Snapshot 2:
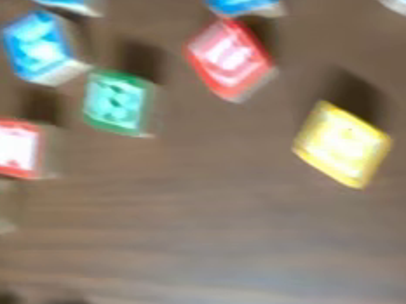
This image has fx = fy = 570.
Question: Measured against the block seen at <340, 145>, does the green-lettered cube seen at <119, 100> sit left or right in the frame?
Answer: Left.

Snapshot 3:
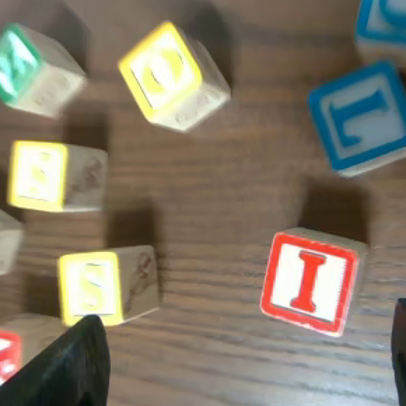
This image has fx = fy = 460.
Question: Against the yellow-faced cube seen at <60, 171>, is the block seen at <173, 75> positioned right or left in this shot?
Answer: Right.

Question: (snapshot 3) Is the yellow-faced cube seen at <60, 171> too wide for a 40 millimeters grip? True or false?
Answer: False.

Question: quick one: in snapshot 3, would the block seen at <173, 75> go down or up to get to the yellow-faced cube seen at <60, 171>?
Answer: Down.

